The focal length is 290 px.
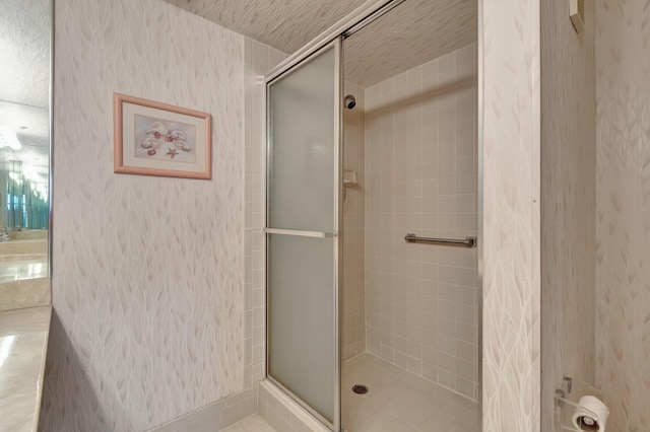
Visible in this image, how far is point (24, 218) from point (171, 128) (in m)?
0.74

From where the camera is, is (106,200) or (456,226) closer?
(106,200)

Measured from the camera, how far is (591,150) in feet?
4.79

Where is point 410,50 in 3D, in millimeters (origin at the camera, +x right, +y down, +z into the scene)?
(596, -1154, 1994)

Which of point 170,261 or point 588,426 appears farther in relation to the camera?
point 170,261

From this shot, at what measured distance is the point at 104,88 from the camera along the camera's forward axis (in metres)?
1.37

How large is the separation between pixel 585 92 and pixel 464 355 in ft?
5.48

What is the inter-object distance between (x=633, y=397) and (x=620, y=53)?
5.68 ft

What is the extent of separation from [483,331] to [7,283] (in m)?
1.82

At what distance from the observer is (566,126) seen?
3.48ft

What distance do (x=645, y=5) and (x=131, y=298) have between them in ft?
9.59

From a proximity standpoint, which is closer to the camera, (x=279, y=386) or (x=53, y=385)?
(x=53, y=385)

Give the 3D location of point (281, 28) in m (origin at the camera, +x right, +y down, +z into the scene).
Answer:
(-0.27, -1.15, 1.76)

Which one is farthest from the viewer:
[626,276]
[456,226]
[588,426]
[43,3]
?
[456,226]

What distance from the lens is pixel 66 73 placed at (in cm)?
128

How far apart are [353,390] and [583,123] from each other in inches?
81.0

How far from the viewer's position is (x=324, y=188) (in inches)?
59.2

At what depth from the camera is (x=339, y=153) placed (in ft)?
4.65

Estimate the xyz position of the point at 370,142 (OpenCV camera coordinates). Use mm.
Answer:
(407, -662, 2582)

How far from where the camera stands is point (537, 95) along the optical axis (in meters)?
0.81

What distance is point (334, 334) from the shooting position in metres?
1.46

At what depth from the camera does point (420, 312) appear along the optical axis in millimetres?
2207

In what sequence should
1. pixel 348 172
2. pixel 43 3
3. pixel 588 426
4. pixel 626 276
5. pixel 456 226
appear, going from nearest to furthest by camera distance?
1. pixel 588 426
2. pixel 43 3
3. pixel 626 276
4. pixel 456 226
5. pixel 348 172
